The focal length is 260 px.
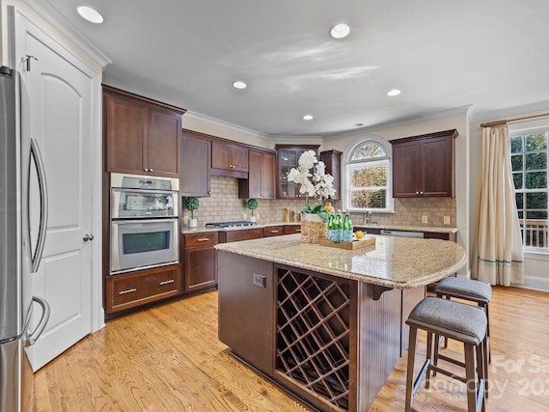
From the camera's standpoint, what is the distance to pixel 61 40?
2.12 metres

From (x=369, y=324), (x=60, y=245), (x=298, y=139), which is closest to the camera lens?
(x=369, y=324)

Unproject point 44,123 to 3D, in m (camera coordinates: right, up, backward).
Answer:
(-1.75, 0.63, -2.03)

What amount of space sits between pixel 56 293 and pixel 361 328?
92.9 inches

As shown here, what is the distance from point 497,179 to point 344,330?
12.4 ft

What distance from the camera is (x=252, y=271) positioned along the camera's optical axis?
75.5 inches

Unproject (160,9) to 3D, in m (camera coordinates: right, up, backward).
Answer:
(-0.82, 1.43, -1.90)

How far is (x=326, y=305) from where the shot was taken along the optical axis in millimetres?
1655

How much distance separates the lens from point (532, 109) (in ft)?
11.8

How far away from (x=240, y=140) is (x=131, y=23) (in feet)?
9.39

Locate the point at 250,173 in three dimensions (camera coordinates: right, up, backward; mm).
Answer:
(-425, 592, -4666)

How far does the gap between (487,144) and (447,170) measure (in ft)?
2.74

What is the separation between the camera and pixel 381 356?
1.64 meters

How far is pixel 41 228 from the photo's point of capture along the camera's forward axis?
1.27 m

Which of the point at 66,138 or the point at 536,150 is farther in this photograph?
the point at 536,150

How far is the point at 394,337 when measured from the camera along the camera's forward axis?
183cm

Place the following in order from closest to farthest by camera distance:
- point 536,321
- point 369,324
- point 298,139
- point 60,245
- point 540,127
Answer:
point 369,324 → point 60,245 → point 536,321 → point 540,127 → point 298,139

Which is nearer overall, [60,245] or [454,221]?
[60,245]

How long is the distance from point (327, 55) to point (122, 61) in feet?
6.63

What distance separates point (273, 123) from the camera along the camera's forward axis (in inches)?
180

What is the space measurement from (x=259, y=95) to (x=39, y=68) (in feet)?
6.95

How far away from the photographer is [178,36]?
2199mm

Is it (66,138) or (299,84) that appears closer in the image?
(66,138)
